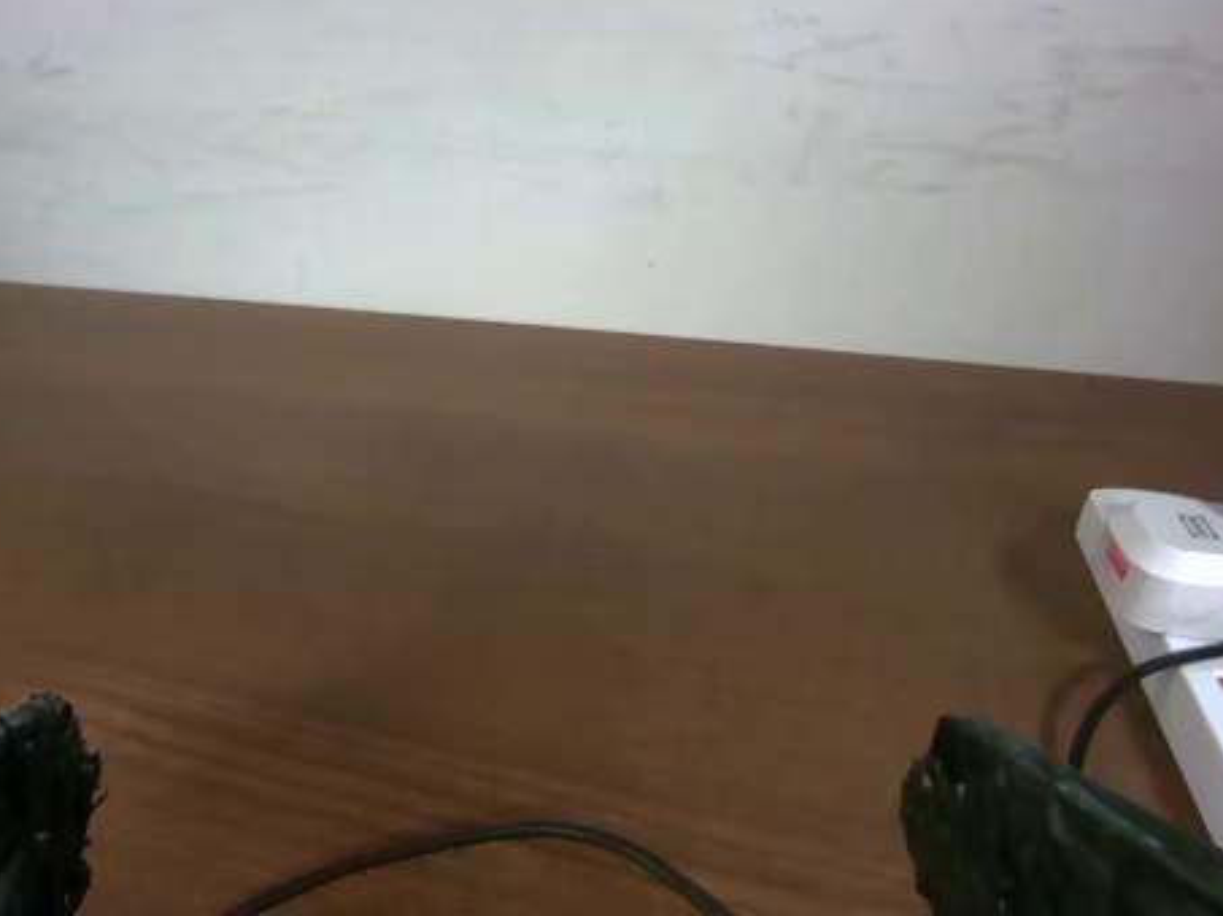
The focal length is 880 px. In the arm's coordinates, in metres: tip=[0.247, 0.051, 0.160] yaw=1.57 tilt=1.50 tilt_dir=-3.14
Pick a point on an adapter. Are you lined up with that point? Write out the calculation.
Adapter: pixel (1216, 549)
Spot straight below the gripper: below the image
Gap right in the image ≈ 0.244 m
Gap up in the image ≈ 0.182 m
Image right, in the arm's axes = (cos(yaw), sin(yaw)) = (cos(1.57), sin(1.57)) = (0.001, 1.000)
Image up, in the arm's axes = (-sin(yaw), cos(yaw)) = (-1.000, 0.001)
Move = gap right × image right + gap up × image up = 0.244 × (0.001, 1.000) + 0.182 × (-1.000, 0.001) = (-0.182, 0.244) m
Target = tip + move = (0.247, 0.051) + (-0.182, 0.244) = (0.065, 0.295) m
Length of the move = √((-0.182)² + 0.244²) = 0.304 m
Lined up (within 0.02 m)? 0.304 ≥ 0.02, so no
